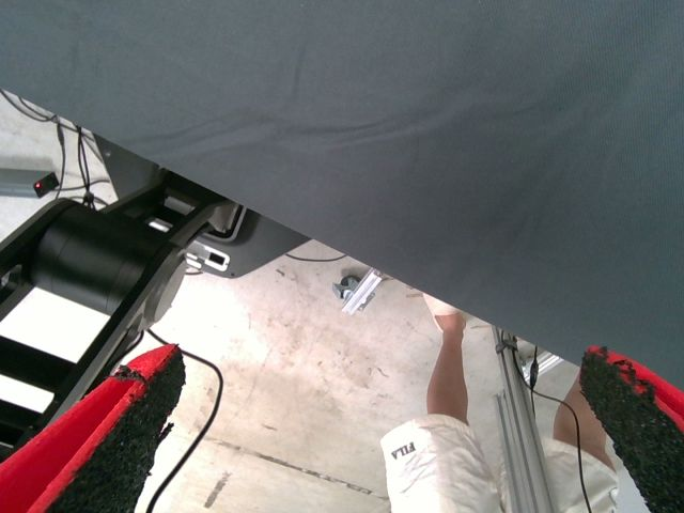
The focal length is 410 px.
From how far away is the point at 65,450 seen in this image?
2.52 inches

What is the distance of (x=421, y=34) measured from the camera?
0.208m

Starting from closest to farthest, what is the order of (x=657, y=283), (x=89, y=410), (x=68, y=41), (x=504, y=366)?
(x=89, y=410) → (x=68, y=41) → (x=657, y=283) → (x=504, y=366)

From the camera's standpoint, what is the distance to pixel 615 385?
0.084 m

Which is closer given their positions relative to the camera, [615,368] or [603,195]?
[615,368]

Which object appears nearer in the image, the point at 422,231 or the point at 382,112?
the point at 382,112

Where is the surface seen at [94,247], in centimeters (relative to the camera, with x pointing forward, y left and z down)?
(31.7, 19.8, -0.3)

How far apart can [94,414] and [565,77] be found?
24.0 centimetres

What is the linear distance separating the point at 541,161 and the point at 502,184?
0.080ft

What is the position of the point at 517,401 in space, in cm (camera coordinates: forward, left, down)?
(98.8, -41.0, 36.5)

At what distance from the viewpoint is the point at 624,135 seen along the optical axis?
22.5 cm

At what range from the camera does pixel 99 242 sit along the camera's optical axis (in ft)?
1.005

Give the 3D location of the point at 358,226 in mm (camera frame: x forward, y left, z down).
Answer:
(278, -7, -17)

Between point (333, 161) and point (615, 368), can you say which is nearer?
point (615, 368)

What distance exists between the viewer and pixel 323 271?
1.099 meters

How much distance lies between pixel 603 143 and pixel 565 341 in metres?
0.156

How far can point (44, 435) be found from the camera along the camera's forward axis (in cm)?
6.4

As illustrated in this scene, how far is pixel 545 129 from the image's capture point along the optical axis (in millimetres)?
227

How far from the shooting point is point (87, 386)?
14.85 inches

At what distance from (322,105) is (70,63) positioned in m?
0.146

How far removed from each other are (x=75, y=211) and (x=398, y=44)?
246 mm

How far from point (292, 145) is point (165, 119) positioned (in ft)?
0.258

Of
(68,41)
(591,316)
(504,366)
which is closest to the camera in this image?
(68,41)
